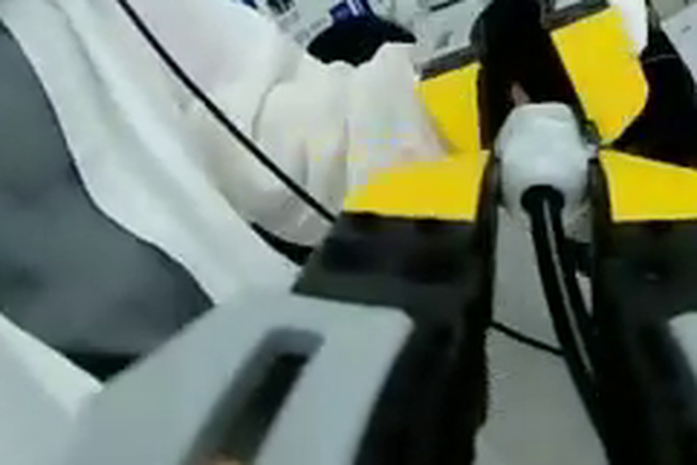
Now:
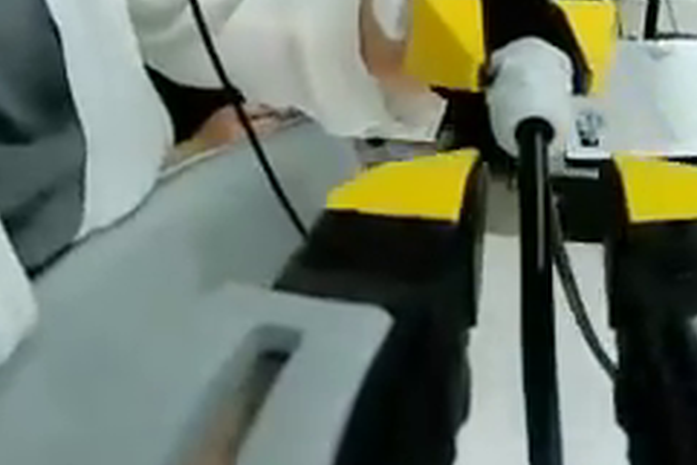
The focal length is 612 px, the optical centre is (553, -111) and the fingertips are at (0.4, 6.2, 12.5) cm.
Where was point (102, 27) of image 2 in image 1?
[221, 242]
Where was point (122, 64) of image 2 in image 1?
[258, 263]
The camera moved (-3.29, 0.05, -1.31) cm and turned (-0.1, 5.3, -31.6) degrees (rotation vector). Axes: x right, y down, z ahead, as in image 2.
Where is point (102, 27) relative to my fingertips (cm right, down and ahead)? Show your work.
Same point in image 1: (221, 242)
Lens distortion: too large to triangulate
Depth by eye ≈ 22.7 cm
Right of the camera ≈ -21.5 cm
Down from the camera ≈ 6.6 cm
From the fingertips = (right, down, depth) − fingertips = (-21.5, 6.6, 22.7) − (0.4, 6.2, 12.5) = (-21.9, 0.4, 10.2) cm
Between the fingers? no
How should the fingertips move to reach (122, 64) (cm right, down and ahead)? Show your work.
Same point in image 1: (258, 263)
Lens distortion: too large to triangulate
Depth by eye ≈ 23.7 cm
Right of the camera ≈ -21.2 cm
Down from the camera ≈ 8.7 cm
From the fingertips = (right, down, depth) − fingertips = (-21.2, 8.7, 23.7) − (0.4, 6.2, 12.5) = (-21.6, 2.5, 11.2) cm
Between the fingers? no
